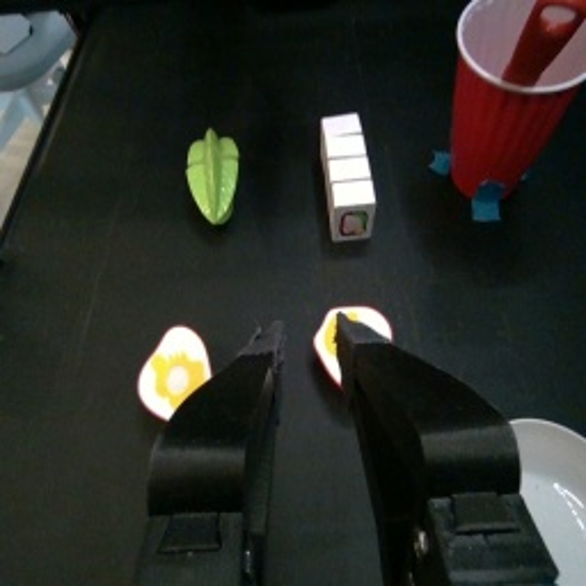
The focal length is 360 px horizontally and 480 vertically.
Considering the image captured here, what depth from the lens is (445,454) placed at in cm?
7.1

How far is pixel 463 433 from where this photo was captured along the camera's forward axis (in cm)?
7.2

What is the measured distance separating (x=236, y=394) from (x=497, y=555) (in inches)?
2.34

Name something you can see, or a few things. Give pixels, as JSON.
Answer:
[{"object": "black table", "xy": [115, 275]}]

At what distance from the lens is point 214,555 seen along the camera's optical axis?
0.216ft

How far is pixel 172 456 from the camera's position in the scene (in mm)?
72

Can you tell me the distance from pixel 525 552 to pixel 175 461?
0.217ft

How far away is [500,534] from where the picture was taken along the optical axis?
0.066 m

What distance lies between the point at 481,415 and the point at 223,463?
0.179 ft

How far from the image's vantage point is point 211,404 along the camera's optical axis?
8.6 centimetres

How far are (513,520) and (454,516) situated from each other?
11mm

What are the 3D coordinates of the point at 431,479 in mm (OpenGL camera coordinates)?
(27, -27, -70)

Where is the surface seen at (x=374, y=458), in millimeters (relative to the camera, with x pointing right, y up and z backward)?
(25, -38, -111)

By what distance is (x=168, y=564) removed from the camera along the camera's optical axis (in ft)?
0.213

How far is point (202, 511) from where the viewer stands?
0.070 metres
